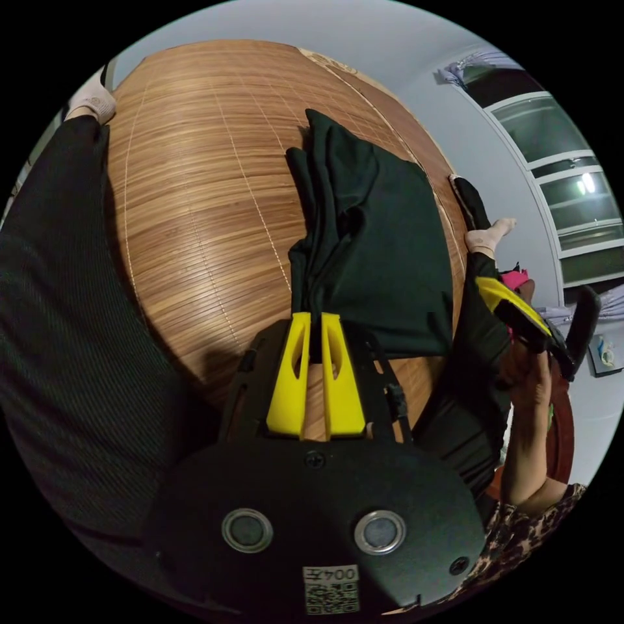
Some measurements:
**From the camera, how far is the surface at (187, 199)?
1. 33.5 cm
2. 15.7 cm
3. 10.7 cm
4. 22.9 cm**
2

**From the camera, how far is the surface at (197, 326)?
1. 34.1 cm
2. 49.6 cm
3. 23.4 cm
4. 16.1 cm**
4

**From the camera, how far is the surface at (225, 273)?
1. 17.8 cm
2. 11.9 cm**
1

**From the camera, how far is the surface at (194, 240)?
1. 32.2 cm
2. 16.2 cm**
2

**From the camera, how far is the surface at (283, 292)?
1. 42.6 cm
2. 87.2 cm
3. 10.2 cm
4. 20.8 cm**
4

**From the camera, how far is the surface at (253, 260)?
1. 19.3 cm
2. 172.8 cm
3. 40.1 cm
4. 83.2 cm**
1

